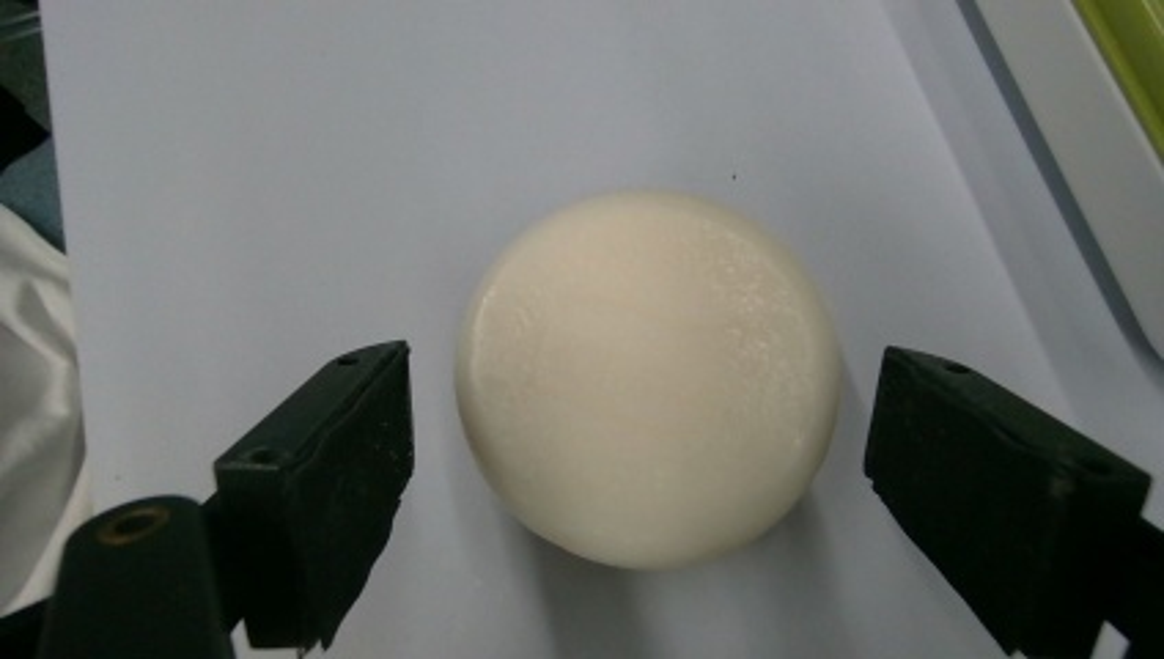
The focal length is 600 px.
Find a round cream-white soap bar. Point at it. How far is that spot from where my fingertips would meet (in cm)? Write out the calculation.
Where the fingertips would meet: pixel (628, 363), depth ≈ 11.2 cm
Round cream-white soap bar: pixel (649, 361), depth ≈ 9.2 cm
Ahead = object depth - fingertip depth = 9.2 - 11.2 = -2.0 cm
Right of the fingertips ≈ 0.2 cm
Down from the fingertips ≈ -0.2 cm
Total distance = √(ahead² + right² + down²) = √((-2.0)² + 0.2² + (-0.2)²) = 2.0 cm
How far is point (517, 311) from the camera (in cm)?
9.7
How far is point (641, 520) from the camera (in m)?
0.087
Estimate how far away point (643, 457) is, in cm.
8.8
